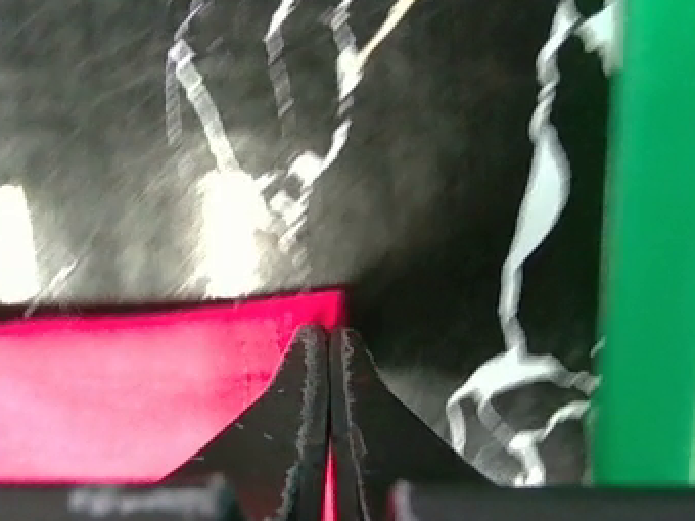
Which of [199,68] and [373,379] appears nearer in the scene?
[373,379]

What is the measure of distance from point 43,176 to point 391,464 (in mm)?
104

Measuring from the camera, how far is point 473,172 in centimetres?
13.9

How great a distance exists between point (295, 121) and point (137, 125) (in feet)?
0.101

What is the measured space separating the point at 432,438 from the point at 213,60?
0.270ft

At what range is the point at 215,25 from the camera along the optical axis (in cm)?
14.1

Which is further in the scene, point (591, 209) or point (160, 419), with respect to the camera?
point (160, 419)

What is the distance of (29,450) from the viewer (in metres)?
0.170

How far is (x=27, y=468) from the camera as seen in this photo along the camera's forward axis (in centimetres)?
17.2

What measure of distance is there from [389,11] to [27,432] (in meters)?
0.114

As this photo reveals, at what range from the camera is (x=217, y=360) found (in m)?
0.158

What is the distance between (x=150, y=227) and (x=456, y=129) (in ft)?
0.203

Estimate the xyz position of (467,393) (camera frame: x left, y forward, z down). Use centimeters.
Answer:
(-2.2, 15.2, 2.5)

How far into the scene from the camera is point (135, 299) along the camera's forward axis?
0.161 m

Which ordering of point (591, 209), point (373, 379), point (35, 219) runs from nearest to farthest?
point (373, 379) < point (591, 209) < point (35, 219)

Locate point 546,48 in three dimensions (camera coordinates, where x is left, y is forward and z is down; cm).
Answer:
(-3.3, 13.1, -3.5)

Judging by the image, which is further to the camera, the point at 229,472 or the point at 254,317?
the point at 254,317

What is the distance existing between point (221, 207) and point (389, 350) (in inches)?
1.64

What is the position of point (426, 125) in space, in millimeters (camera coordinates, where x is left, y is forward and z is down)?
(-14, 139, -23)

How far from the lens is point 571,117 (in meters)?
0.133

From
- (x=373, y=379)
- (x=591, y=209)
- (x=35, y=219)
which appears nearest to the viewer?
(x=373, y=379)

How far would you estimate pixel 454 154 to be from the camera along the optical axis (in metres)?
0.139

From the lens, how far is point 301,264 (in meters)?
0.151
